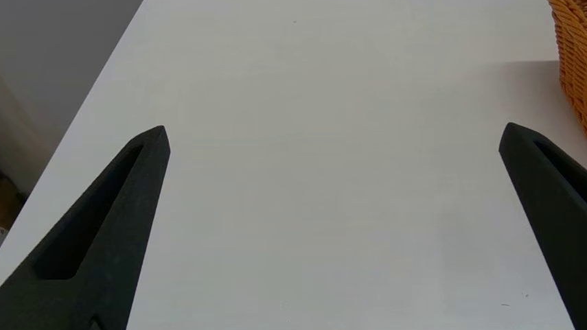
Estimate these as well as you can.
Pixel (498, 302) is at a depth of 11.1 in.
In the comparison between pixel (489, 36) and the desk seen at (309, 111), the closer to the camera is the desk seen at (309, 111).
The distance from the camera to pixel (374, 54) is 18.9 in.
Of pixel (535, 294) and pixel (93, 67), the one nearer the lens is pixel (535, 294).
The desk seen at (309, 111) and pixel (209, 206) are 5.3 in apart.
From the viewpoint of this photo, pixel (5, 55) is 34.7 in away.
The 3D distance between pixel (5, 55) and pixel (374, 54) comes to 30.5 in.
